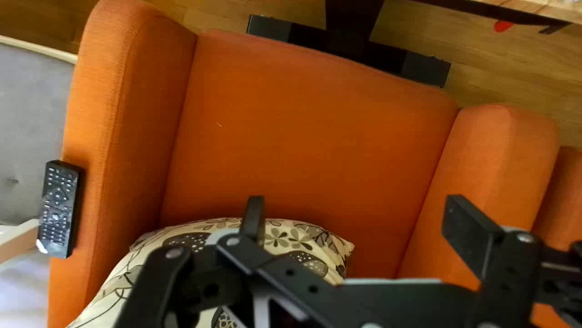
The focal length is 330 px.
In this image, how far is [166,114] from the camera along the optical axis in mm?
657

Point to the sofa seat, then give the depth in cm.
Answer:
[308,136], 70.0 cm

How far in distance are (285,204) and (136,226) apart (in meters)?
0.306

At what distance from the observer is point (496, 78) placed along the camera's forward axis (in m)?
1.096

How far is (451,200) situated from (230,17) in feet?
3.565

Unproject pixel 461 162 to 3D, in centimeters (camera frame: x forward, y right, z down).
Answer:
(62.1, 31.4, -0.6)

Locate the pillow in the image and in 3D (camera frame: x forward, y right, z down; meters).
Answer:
(313, 237), at (0.656, 0.040, 0.140)

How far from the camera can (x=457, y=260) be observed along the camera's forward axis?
1.748 ft

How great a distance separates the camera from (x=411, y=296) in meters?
0.091

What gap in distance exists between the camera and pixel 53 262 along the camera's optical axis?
0.573 meters

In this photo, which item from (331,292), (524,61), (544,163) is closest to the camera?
(331,292)

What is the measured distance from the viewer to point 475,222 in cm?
13.3

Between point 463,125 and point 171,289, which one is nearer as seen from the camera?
point 171,289

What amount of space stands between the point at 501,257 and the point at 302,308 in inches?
2.50

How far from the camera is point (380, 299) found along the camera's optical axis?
0.294 ft

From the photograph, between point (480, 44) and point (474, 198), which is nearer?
point (474, 198)

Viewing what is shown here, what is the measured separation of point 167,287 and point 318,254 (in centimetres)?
55.0

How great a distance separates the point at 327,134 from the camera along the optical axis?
695 millimetres

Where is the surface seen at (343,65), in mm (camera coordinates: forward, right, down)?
(686, 104, -205)
